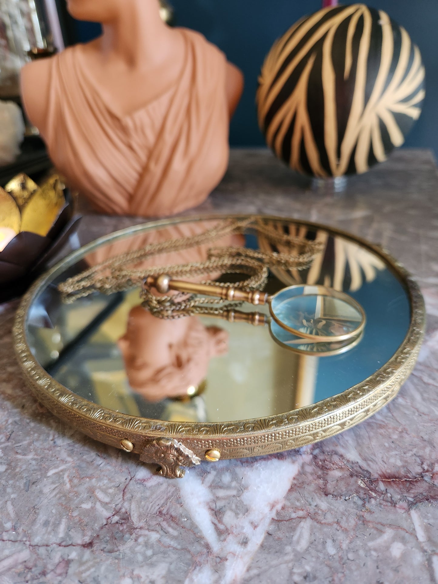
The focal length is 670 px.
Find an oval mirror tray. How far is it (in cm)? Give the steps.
Location: (215, 355)
Edges: (20, 361), (420, 338)
Size in the image = √((420 - 20)² + (361 - 338)²) = 401 px
Physical size ≈ 23.1 cm
Depth = focal length · physical size / size in the image = 670 · 23.1 / 401 = 38.6 cm
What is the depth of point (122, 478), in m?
0.35
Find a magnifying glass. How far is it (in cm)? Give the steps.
Location: (287, 307)
Edges: (147, 277), (364, 323)
Size in the image = √((364 - 147)² + (323 - 277)²) = 222 px
Physical size ≈ 14.0 cm
Depth = focal length · physical size / size in the image = 670 · 14.0 / 222 = 42.3 cm
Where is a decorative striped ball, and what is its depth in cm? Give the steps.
Location: (340, 90)
Edges: (283, 159), (395, 23)
Size in the image = √((395 - 283)² + (159 - 23)²) = 176 px
Physical size ≈ 14.3 cm
Depth = focal length · physical size / size in the image = 670 · 14.3 / 176 = 54.4 cm
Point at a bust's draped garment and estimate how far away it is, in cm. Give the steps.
Location: (143, 137)
Edges: (45, 141), (228, 130)
Size in the image = √((228 - 45)² + (141 - 130)²) = 183 px
Physical size ≈ 15.0 cm
Depth = focal length · physical size / size in the image = 670 · 15.0 / 183 = 54.9 cm
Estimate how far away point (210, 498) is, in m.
0.34
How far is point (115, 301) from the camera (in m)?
0.45
